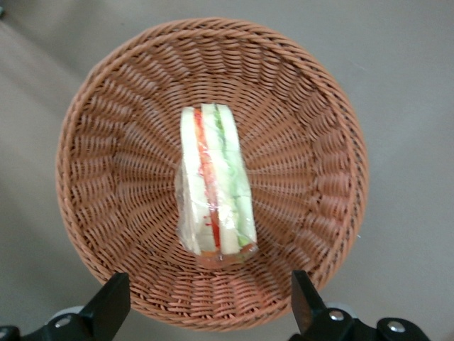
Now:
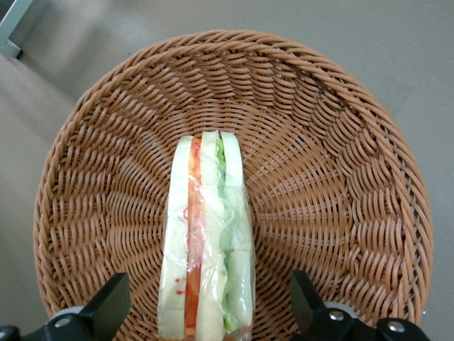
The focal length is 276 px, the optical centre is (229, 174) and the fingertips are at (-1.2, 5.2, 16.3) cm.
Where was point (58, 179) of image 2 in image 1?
[74, 144]
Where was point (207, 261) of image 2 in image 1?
[222, 204]
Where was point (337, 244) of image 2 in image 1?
[303, 191]
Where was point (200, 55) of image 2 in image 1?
[200, 38]
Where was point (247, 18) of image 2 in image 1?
out of view
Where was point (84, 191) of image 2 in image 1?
[95, 153]
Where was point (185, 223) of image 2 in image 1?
[202, 178]
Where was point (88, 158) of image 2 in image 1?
[98, 125]
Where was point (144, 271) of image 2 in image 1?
[152, 217]
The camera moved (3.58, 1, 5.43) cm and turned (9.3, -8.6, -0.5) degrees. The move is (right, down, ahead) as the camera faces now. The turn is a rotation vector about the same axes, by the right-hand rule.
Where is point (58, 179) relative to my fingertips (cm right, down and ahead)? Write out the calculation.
Same point in image 1: (74, 144)
Lens distortion: small
Corrected for the turn = (74, 144) rotated by (-9.3, 8.6, 0.5) degrees = (125, 188)
Shift in x = 125 - 58 = 67 px
Pixels from centre = 125 - 229 = -104 px
Depth = (focal length * move right - pixels from centre * move ahead) / shift = (276 * 3.58 - (-104) * 5.43) / 67 = (988.08 - (-564.72)) / 67 = 1552.8 / 67 = 23.2 cm
Right of the camera = (x - centre x) * depth / focal length = (58 - 229) * 23.2 / 276 = -14.4 cm
Down from the camera = (y - centre y) * depth / focal length = (179 - 174) * 23.2 / 276 = 0.4 cm
From the fingertips = (right, down, depth) - fingertips = (-14.4, 0.4, 23.2) - (-1.2, 5.2, 16.3) = (-13.2, -4.8, 6.9) cm
Between the fingers? no
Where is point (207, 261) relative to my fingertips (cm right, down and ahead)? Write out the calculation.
Same point in image 1: (222, 204)
Lens distortion: small
Corrected for the turn = (222, 204) rotated by (-9.3, 8.6, 0.5) degrees = (264, 251)
Shift in x = 264 - 207 = 57 px
Pixels from centre = 264 - 229 = 35 px
Depth = (focal length * move right - pixels from centre * move ahead) / shift = (276 * 3.58 - 35 * 5.43) / 57 = (988.08 - 190.05) / 57 = 798.03 / 57 = 14.0 cm
Right of the camera = (x - centre x) * depth / focal length = (207 - 229) * 14.0 / 276 = -1.1 cm
Down from the camera = (y - centre y) * depth / focal length = (261 - 174) * 14.0 / 276 = 4.4 cm
From the fingertips = (right, down, depth) - fingertips = (-1.1, 4.4, 14.0) - (-1.2, 5.2, 16.3) = (0.1, -0.8, -2.3) cm
Between the fingers? maybe
